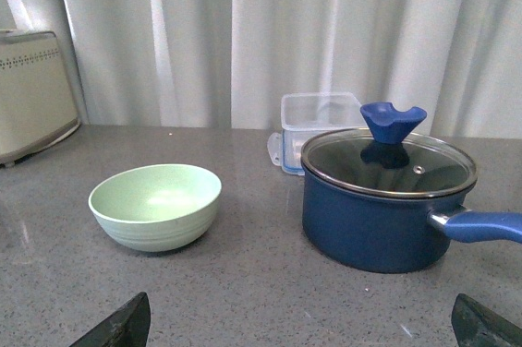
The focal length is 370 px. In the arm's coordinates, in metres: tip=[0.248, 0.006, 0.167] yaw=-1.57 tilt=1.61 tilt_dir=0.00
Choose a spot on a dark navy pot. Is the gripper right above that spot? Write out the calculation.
Dark navy pot: pixel (389, 205)
Spot straight below the gripper: below the picture
Offset right in the picture ≈ 0.092 m
Offset up in the picture ≈ 0.195 m
Picture right, in the arm's axes = (cos(yaw), sin(yaw)) = (cos(-1.57), sin(-1.57)) = (0.001, -1.000)
Picture up, in the arm's axes = (-sin(yaw), cos(yaw)) = (1.000, 0.001)
Move = offset right · picture right + offset up · picture up = 0.092 · (0.001, -1.000) + 0.195 · (1.000, 0.001) = (0.195, -0.092) m
Goal = tip + move = (0.248, 0.006) + (0.195, -0.092) = (0.443, -0.086) m
Distance to move = √(0.195² + (-0.092)²) = 0.216 m
Lined up (within 0.02 m)? 0.216 ≥ 0.02, so no
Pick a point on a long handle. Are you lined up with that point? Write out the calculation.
Long handle: pixel (503, 229)
Spot straight below the gripper: below the picture
Offset right in the picture ≈ 0.157 m
Offset up in the picture ≈ 0.144 m
Picture right, in the arm's axes = (cos(yaw), sin(yaw)) = (cos(-1.57), sin(-1.57)) = (0.001, -1.000)
Picture up, in the arm's axes = (-sin(yaw), cos(yaw)) = (1.000, 0.001)
Move = offset right · picture right + offset up · picture up = 0.157 · (0.001, -1.000) + 0.144 · (1.000, 0.001) = (0.144, -0.157) m
Goal = tip + move = (0.248, 0.006) + (0.144, -0.157) = (0.392, -0.151) m
Distance to move = √(0.144² + (-0.157)²) = 0.213 m
Lined up (within 0.02 m)? 0.213 ≥ 0.02, so no
